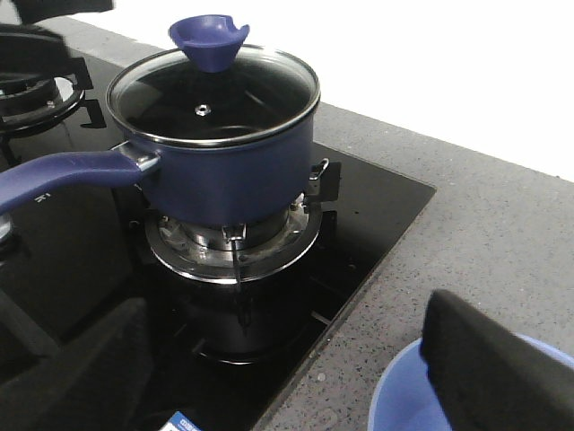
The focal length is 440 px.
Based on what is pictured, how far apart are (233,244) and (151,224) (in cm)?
10.5

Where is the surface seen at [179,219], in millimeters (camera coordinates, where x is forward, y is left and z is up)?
(359, 90, -11)

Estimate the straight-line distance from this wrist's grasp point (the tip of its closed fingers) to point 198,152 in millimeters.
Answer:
209

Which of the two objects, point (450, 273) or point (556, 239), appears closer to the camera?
point (450, 273)

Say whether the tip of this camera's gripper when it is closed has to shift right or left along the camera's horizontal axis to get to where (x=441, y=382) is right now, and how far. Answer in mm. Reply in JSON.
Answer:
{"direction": "right", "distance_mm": 36}

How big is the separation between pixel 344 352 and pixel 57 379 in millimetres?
296

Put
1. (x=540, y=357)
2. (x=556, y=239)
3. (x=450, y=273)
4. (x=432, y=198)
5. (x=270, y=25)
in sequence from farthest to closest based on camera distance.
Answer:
(x=270, y=25)
(x=432, y=198)
(x=556, y=239)
(x=450, y=273)
(x=540, y=357)

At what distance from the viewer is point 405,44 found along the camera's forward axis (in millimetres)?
547

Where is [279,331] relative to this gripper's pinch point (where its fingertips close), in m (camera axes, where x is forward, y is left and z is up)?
(0.241, 0.010, -0.070)

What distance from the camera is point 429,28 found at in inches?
20.50

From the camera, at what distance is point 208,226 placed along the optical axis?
1.173ft

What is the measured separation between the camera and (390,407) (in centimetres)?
26.8

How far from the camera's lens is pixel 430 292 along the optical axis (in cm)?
39.1

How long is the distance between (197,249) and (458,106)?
36.5cm

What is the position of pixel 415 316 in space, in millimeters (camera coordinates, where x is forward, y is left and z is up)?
(372, -106, -93)

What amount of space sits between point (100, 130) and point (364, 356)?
462 mm

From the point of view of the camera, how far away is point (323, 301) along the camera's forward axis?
0.381 metres

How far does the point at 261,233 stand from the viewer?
1.327ft

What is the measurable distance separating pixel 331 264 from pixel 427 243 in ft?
0.333

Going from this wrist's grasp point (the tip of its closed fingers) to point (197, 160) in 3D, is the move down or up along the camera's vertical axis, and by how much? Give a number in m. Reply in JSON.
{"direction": "up", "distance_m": 0.064}

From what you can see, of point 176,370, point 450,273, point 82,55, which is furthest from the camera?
point 82,55

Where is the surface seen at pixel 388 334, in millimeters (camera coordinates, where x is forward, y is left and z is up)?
(359, -80, -104)

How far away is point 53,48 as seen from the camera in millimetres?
266

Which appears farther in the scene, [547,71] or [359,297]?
[547,71]

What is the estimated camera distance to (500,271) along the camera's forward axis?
0.408 metres

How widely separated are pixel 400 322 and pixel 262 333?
115 millimetres

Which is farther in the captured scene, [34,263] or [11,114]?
[11,114]
